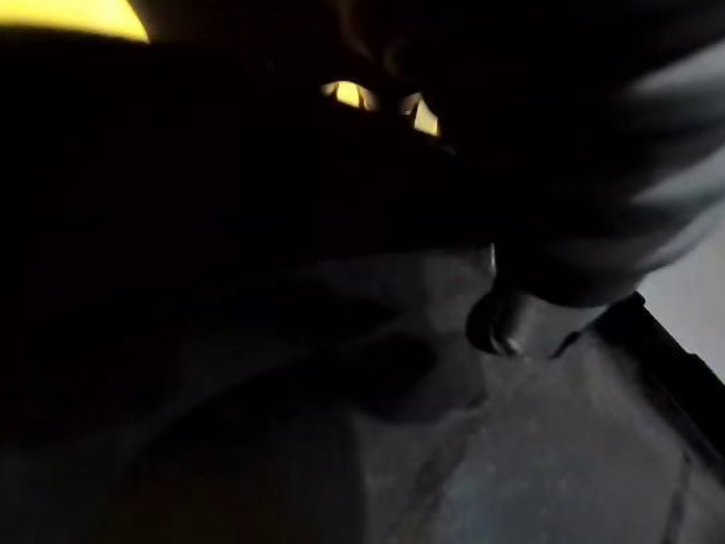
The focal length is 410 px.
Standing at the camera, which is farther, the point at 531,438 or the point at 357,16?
the point at 531,438

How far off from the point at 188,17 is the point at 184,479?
125 millimetres

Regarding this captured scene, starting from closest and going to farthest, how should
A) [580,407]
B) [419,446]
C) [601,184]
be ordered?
[601,184] → [419,446] → [580,407]

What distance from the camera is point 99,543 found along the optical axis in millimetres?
70

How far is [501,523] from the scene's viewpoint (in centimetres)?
8.8

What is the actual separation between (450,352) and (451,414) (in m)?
0.018

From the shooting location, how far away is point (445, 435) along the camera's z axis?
0.100 m

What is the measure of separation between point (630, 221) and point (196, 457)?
94 mm

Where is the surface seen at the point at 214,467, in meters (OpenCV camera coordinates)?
(-0.031, 0.041, 0.083)

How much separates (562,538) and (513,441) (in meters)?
0.023

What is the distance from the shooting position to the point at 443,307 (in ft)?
0.398

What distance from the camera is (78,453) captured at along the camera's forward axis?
0.080 meters

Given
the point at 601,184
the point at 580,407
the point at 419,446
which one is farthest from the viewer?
the point at 580,407

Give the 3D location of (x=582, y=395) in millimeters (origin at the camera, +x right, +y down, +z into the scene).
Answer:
(71, 40, 129)

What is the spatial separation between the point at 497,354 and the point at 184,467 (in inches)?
3.23

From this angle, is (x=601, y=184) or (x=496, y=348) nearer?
(x=601, y=184)

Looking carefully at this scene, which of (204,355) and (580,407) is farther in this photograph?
(580,407)

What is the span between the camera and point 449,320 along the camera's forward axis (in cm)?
12.0

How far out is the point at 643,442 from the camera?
0.439ft

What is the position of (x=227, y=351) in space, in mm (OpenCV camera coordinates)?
(-33, 20, 99)

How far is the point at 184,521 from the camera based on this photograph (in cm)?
7.5

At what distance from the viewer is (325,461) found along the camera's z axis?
3.43 inches
